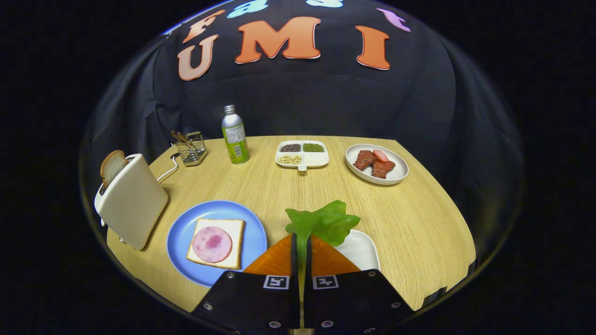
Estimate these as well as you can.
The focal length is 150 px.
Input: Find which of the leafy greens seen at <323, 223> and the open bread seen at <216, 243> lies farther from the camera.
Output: The open bread.
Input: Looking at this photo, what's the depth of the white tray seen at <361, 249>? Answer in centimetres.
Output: Roughly 21.2 cm.
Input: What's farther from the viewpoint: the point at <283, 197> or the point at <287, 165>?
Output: The point at <287, 165>.
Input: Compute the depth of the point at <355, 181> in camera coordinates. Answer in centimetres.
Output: Roughly 39.2 cm.
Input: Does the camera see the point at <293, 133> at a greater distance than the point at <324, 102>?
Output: Yep.
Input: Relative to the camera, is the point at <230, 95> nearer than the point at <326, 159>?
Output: Nope.
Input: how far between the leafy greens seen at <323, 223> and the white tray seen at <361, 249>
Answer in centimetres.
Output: Roughly 12.4 cm.
